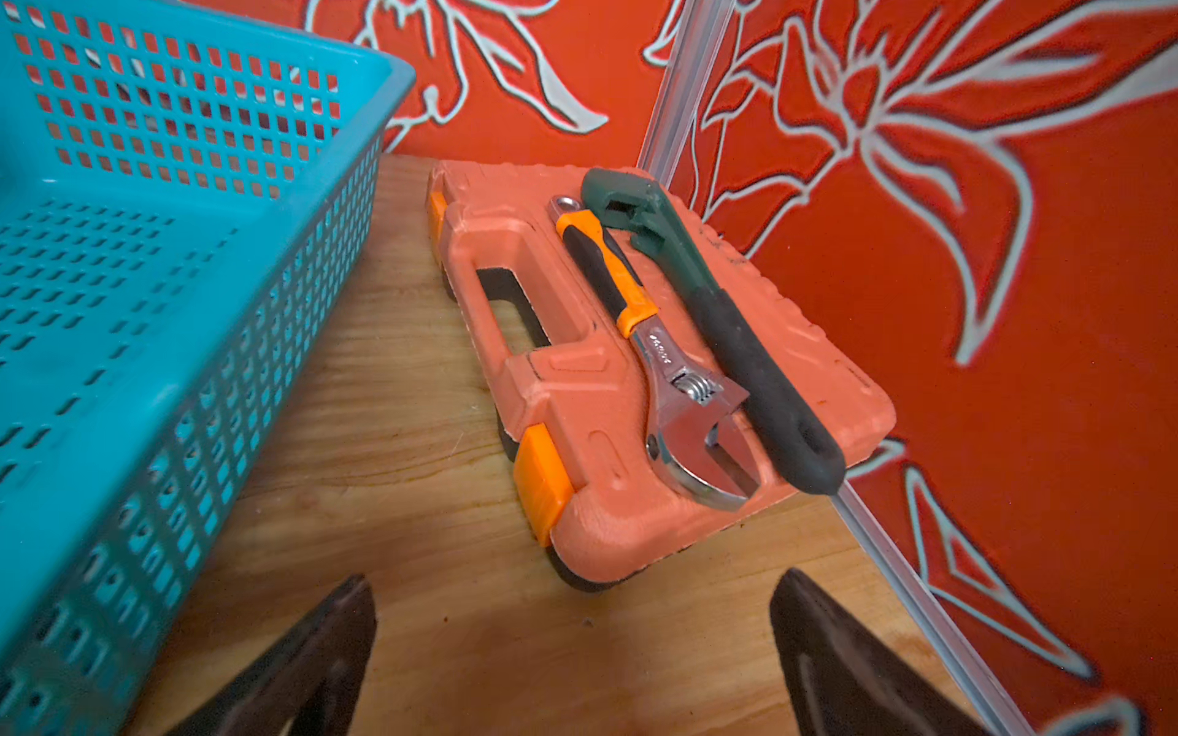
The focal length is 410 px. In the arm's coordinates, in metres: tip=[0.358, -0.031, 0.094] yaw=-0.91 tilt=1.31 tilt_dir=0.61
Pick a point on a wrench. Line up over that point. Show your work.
Wrench: pixel (697, 446)
Going straight down, the gripper lands at: (531, 683)
Error right in the image ≈ 0.045 m
Error up in the image ≈ 0.055 m
Image right, in the arm's axes = (cos(yaw), sin(yaw)) = (cos(-0.91), sin(-0.91)) = (0.614, -0.790)
Image up, in the arm's axes = (-sin(yaw), cos(yaw)) = (0.790, 0.614)
Move = error right × image right + error up × image up = 0.045 × (0.614, -0.790) + 0.055 × (0.790, 0.614) = (0.071, -0.002) m
Target = tip + move = (0.358, -0.031) + (0.071, -0.002) = (0.429, -0.033) m
Distance to move = √(0.071² + (-0.002)²) = 0.071 m
Lined up to begin with (within 0.02 m)? 0.071 ≥ 0.02, so no
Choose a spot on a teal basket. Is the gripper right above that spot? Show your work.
Teal basket: pixel (190, 146)
Going straight down, the gripper lands at: (531, 683)
Error right in the image ≈ -0.258 m
Error up in the image ≈ 0.251 m
Image right, in the arm's axes = (cos(yaw), sin(yaw)) = (cos(-0.91), sin(-0.91)) = (0.614, -0.790)
Image up, in the arm's axes = (-sin(yaw), cos(yaw)) = (0.790, 0.614)
Move = error right × image right + error up × image up = -0.258 × (0.614, -0.790) + 0.251 × (0.790, 0.614) = (0.040, 0.358) m
Target = tip + move = (0.358, -0.031) + (0.040, 0.358) = (0.398, 0.327) m
Distance to move = √(0.040² + 0.358²) = 0.360 m
Lined up (within 0.02 m)? 0.360 ≥ 0.02, so no
